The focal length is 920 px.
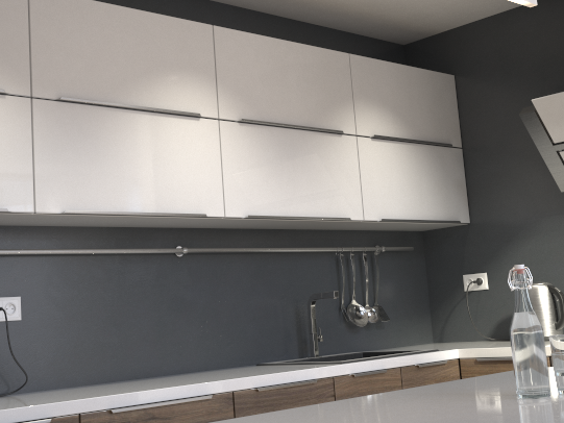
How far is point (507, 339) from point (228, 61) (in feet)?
6.61

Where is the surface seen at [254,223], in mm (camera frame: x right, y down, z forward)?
(-115, 50, 3955)

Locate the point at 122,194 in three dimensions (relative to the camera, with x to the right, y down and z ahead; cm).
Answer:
(-58, -6, 335)

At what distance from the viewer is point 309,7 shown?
439 cm

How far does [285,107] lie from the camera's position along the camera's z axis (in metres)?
3.97

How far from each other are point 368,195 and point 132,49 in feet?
4.49

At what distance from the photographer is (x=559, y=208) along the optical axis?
4.42 m

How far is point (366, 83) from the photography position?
4374mm

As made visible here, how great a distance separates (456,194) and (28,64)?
7.90ft

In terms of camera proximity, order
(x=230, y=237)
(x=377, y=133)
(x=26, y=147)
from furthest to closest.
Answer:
(x=377, y=133) → (x=230, y=237) → (x=26, y=147)

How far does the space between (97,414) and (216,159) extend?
1.20 m

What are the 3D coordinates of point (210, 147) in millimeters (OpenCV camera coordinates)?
(-285, -255, 3658)

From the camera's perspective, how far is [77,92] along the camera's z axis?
327 cm

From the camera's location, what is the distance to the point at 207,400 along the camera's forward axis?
3.14 meters

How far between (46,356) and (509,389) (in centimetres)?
191

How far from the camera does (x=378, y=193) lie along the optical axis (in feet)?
14.2

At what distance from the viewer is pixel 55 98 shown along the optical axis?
3210 millimetres

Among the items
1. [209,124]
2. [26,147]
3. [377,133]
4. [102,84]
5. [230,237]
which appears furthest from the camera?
[377,133]

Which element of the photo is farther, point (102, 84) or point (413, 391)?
point (102, 84)

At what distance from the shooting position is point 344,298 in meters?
4.53

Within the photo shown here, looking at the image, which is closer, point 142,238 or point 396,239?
point 142,238

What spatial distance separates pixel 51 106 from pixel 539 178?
2.45 meters

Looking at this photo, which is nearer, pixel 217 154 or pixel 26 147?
pixel 26 147
